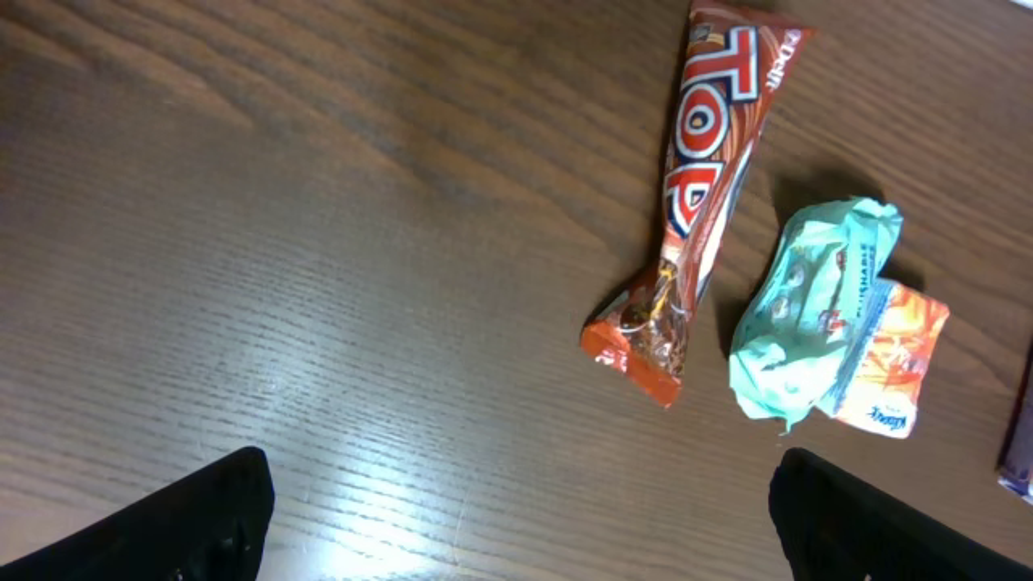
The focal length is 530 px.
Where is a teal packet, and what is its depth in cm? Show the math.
Location: (798, 330)
Edge pixels: (757, 417), (859, 199)
Size in the image = √((859 - 757)² + (417 - 199)²) = 241 px
Actual size ≈ 11.3 cm
Distance = focal length · actual size / size in the image = 530 · 11.3 / 241 = 24.9 cm
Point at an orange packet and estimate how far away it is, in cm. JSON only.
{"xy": [744, 42], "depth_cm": 21.5}
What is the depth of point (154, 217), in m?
0.215
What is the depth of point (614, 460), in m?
0.277
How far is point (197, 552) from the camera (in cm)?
7.7
